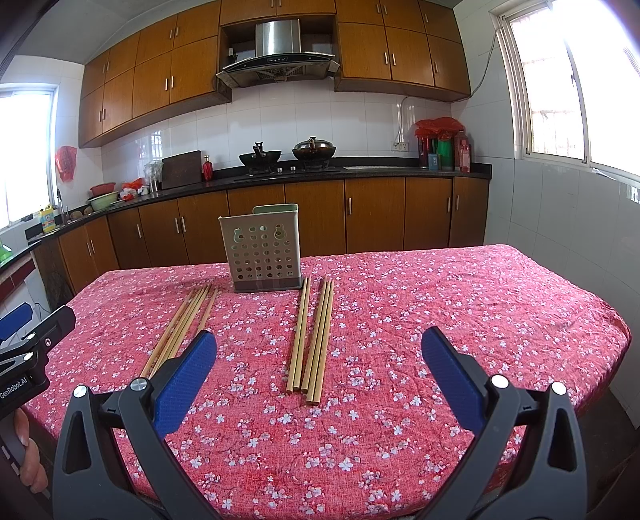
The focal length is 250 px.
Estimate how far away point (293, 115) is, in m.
1.822
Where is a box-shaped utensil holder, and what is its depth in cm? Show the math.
Location: (261, 241)
Edge pixels: (225, 250), (298, 245)
Apparent size = √((298 − 225)² + (250 − 245)²) = 73 px
True size ≈ 12.8 cm
Distance from the camera = focal length × true size / apparent size = 250 × 12.8 / 73 = 43.8 cm
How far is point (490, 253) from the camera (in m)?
0.550
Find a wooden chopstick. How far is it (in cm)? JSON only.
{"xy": [327, 317], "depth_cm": 35.7}
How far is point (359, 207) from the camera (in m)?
1.582
